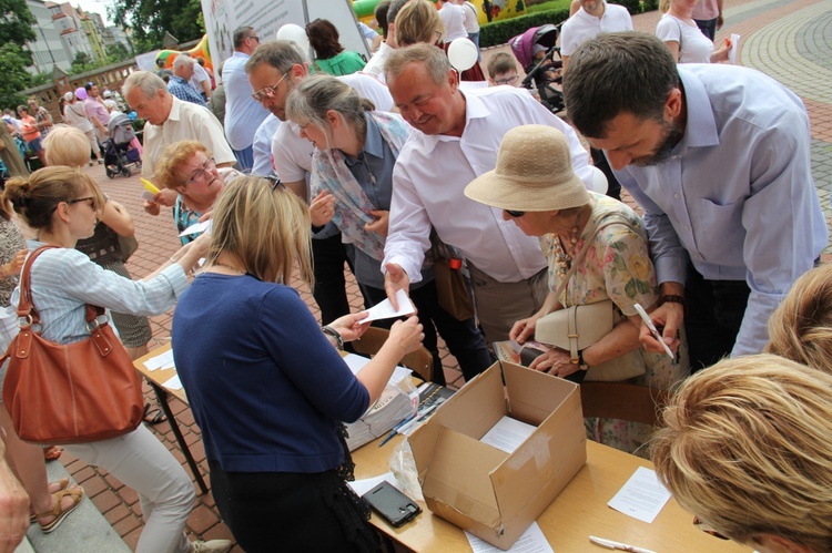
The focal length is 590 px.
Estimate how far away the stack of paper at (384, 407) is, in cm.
240.8
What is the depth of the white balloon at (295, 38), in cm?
516.8
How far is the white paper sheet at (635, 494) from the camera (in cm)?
181.2
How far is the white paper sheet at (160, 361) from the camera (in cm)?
348.2
